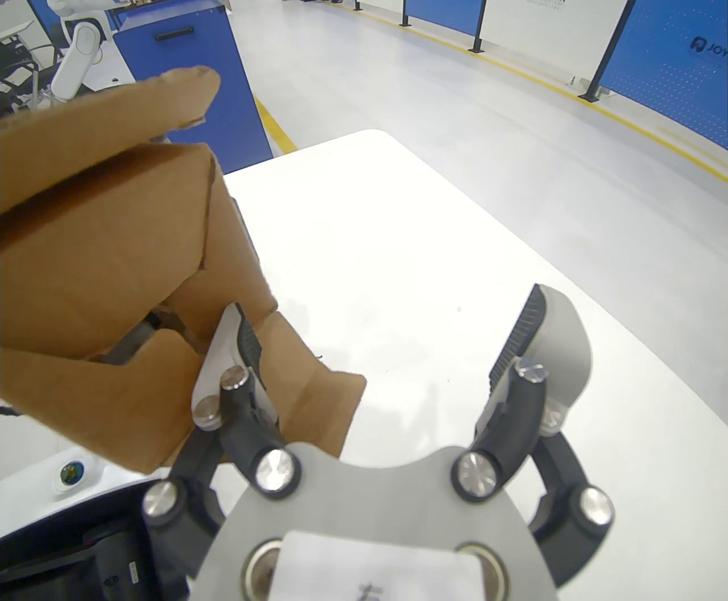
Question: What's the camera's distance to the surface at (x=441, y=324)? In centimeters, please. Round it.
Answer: 38 centimetres.

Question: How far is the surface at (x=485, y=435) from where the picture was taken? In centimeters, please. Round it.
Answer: 6 centimetres.

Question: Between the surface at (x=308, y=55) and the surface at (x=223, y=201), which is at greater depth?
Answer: The surface at (x=308, y=55).

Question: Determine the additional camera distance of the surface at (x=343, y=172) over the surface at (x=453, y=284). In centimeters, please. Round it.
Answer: 16 centimetres.

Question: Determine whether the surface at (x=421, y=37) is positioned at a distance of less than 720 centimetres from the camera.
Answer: Yep.

